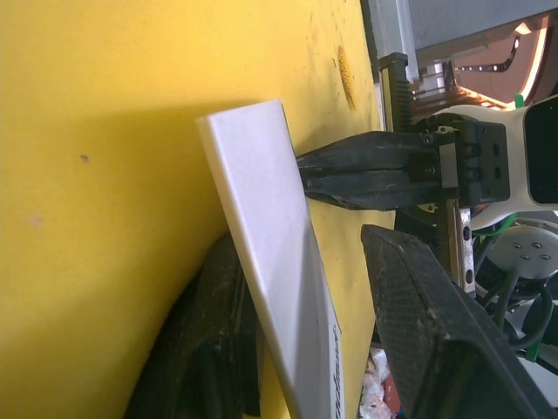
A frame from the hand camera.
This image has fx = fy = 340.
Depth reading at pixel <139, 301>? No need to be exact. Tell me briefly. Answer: Around 6 cm.
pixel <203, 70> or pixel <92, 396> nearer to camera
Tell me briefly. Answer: It's pixel <92, 396>.
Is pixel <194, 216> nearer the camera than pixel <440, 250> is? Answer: yep
